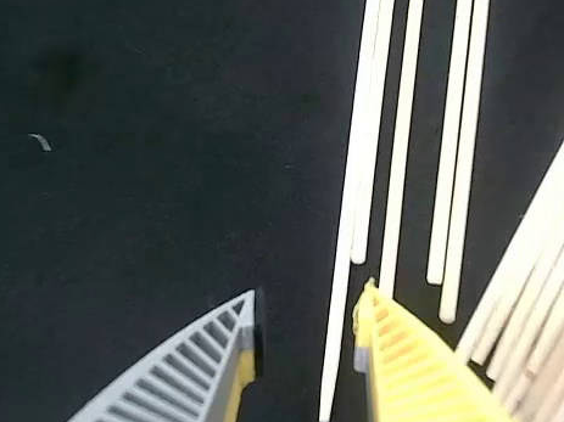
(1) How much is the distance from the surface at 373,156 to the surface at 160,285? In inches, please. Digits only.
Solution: 4.0
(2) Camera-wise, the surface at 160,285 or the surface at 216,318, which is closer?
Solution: surface at 216,318
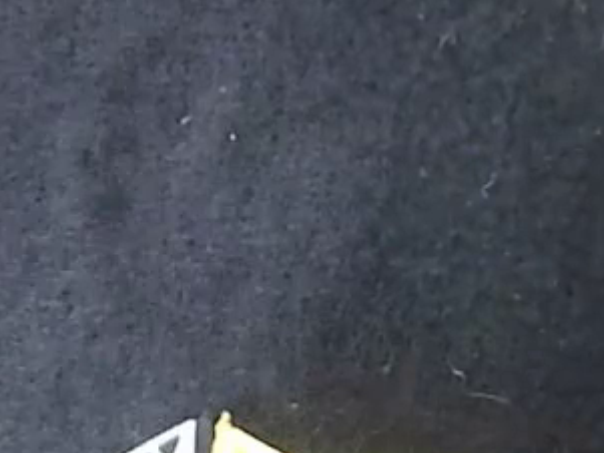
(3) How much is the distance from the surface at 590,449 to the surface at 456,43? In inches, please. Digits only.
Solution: 2.6
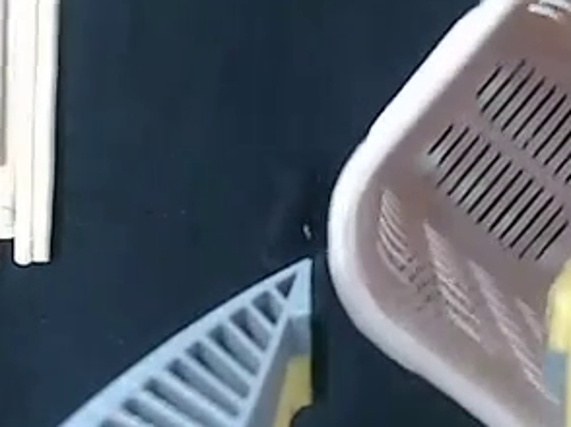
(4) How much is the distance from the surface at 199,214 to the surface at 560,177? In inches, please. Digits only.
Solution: 4.2
